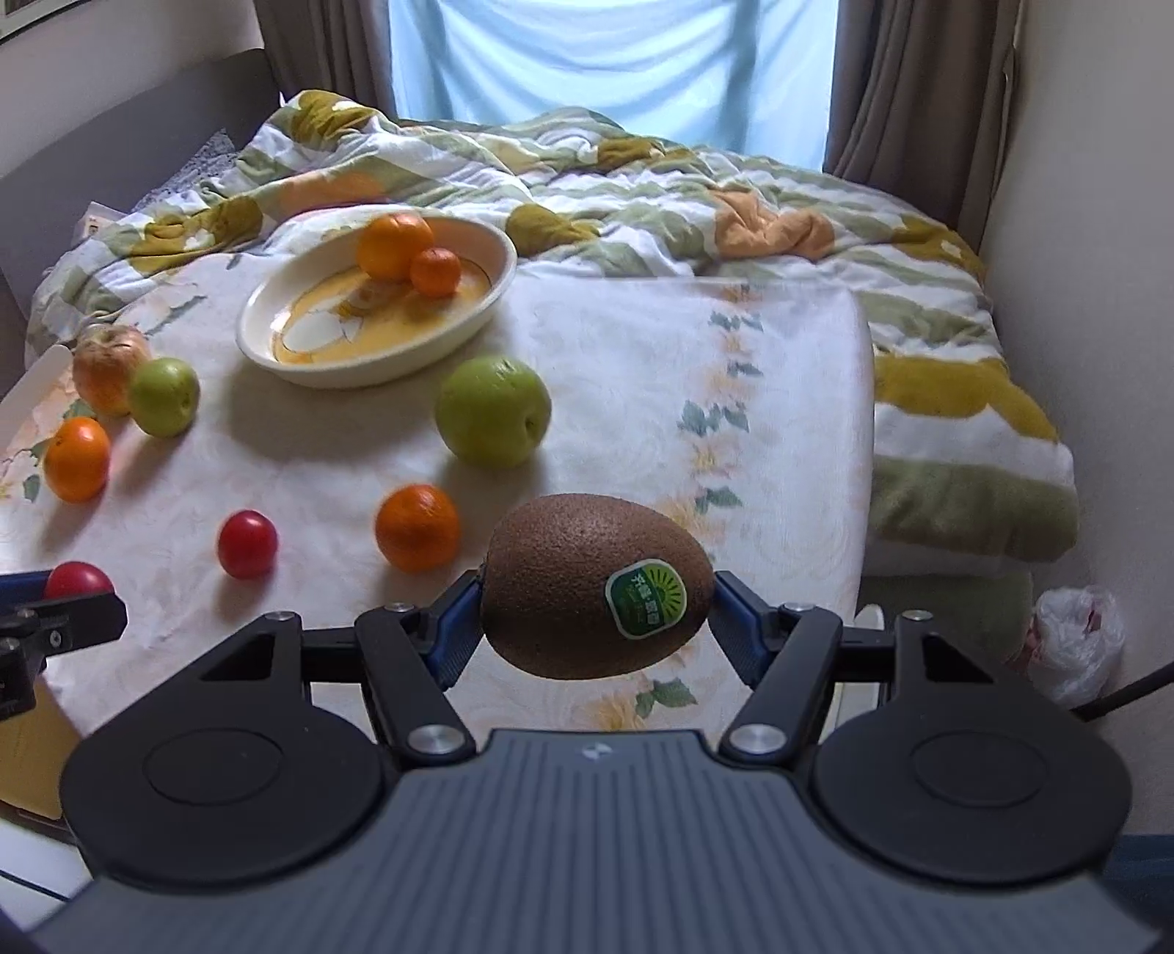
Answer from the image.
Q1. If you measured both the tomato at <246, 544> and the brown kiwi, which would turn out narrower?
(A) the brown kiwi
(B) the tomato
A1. B

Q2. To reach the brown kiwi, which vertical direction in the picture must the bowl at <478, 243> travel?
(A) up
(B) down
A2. B

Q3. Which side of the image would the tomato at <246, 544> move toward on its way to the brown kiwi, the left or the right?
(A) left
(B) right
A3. B

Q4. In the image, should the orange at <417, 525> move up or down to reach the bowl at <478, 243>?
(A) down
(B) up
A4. B

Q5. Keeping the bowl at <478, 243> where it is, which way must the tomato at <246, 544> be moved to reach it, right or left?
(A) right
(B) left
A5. A

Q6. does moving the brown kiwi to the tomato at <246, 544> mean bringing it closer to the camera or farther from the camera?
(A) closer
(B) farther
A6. B

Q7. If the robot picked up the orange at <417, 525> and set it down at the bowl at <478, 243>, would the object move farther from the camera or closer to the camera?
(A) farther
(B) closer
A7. A

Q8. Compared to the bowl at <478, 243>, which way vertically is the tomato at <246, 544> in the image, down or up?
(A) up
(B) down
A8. B

